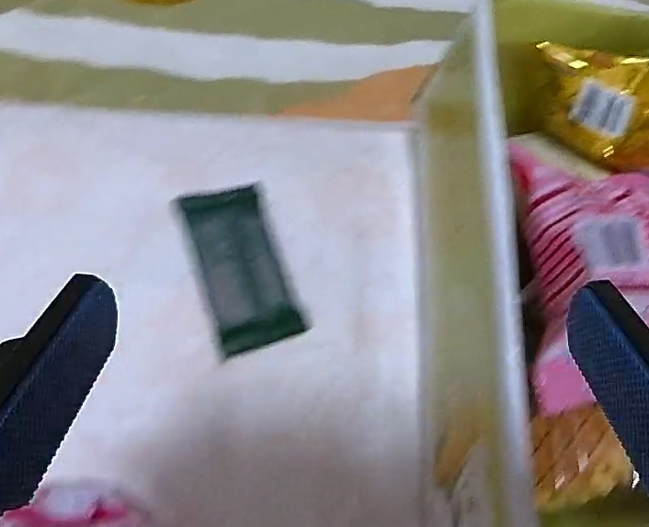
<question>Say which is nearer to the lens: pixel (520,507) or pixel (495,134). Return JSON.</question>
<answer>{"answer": "pixel (520,507)"}</answer>
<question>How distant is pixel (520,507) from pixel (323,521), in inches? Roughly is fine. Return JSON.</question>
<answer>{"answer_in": 5}</answer>
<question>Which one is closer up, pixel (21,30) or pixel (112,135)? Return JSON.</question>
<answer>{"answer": "pixel (112,135)"}</answer>
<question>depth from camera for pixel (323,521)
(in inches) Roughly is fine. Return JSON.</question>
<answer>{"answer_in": 12}</answer>
